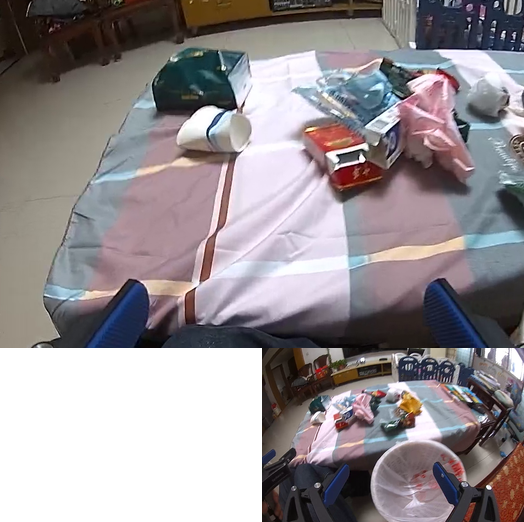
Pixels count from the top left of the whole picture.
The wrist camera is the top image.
> Estimate the true distance between the cup at <217, 131> and the blue-white carton at <389, 133>. Report lengths in cm. Roughly is fine.
23 cm
> From the image, estimate how long the cup at <217, 131> really is. Report lengths in cm. Roughly is fine.
11 cm
> Estimate the distance between the camera and the cup at <217, 131>. Report lengths in cm. Roughly is fine.
46 cm
